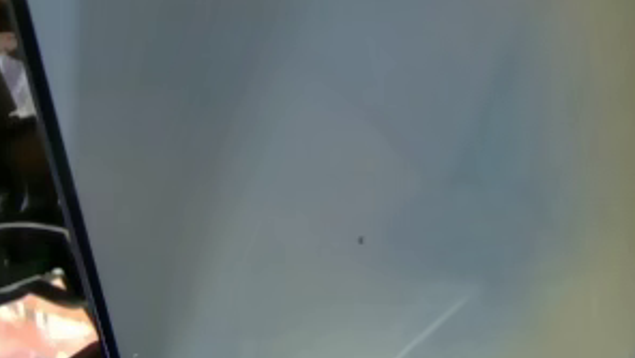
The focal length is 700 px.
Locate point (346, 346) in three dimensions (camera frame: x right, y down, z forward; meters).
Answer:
(0.004, 0.020, 0.086)

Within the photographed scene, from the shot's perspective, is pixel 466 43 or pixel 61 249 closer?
pixel 466 43

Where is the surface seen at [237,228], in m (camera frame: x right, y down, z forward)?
(-0.008, 0.005, 0.080)

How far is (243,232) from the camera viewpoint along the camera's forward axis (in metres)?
0.080

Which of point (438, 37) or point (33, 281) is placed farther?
point (33, 281)

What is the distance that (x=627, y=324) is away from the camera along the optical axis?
0.259 feet

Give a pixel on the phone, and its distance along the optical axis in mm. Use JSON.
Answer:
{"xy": [404, 133], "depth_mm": 72}

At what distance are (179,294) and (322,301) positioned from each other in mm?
17

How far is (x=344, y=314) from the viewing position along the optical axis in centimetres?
8.4

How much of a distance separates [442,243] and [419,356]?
16 mm

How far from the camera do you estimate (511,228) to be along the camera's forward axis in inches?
2.97

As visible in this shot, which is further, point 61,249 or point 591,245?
point 61,249

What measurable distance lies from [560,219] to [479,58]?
21 mm

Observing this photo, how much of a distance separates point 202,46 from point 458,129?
0.027 meters

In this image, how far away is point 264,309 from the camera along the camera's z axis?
0.278 feet

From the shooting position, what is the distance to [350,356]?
0.086m

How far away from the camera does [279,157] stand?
0.075m

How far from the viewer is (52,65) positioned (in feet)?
0.244
